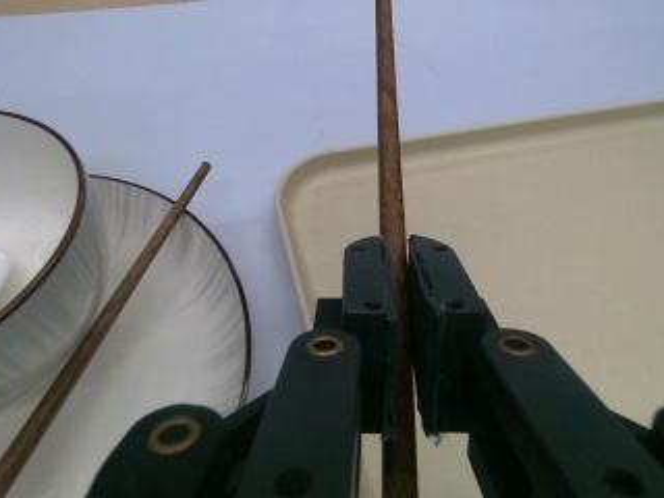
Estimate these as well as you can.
Operator: Compute the depth of pixel (422, 476) in camera coordinates. Answer in a sentence.
Robot: The distance from the camera to pixel (422, 476) is 6.2 inches.
Operator: Measure the tray at (573, 208) to the chopstick at (389, 156), straight line. Answer in a sentence.
Robot: As the crow flies, the tray at (573, 208) to the chopstick at (389, 156) is 6.3 inches.
Operator: Along the viewing direction, how far away is the chopstick at (389, 156)? Answer in a sentence.
Robot: The range from the camera to the chopstick at (389, 156) is 4.8 inches.
Operator: please estimate depth for the tray at (573, 208)
Answer in a sentence.
Robot: From where the picture was taken, the tray at (573, 208) is about 9.3 inches away.
Operator: Please report the distance between the lens and pixel (372, 28). Answer in a sentence.
Robot: From the look of it, pixel (372, 28) is 13.6 inches from the camera.
Operator: Depth ordering question: pixel (11, 28) in front of pixel (71, 225) relative to the camera? True or false?
Robot: False
